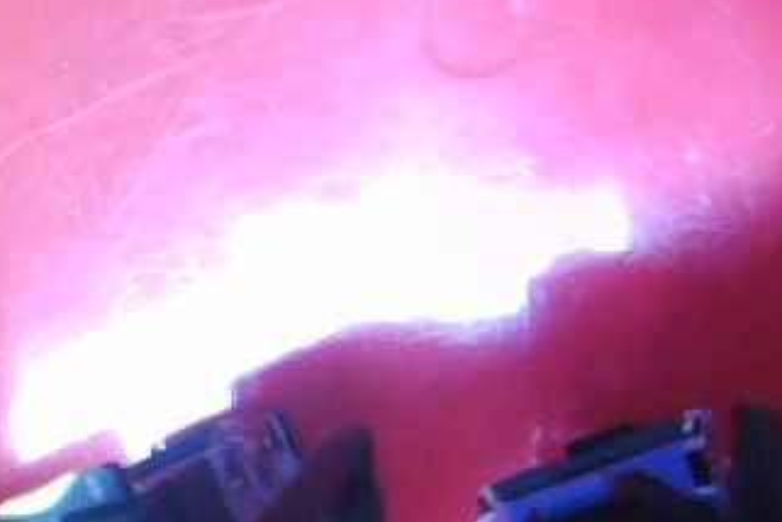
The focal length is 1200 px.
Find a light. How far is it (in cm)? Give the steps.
Pixel: (439, 250)
Opposite edges: (16, 401), (586, 188)
Size in pixels = sqrt((586 - 16)^2 + (401 - 188)^2) = 608 px
Physical size ≈ 9.4 cm
Depth = focal length * physical size / size in pixels = 1200 * 9.4 / 608 = 18.6 cm
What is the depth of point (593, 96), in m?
0.17
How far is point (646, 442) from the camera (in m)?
0.15
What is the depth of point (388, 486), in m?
0.18
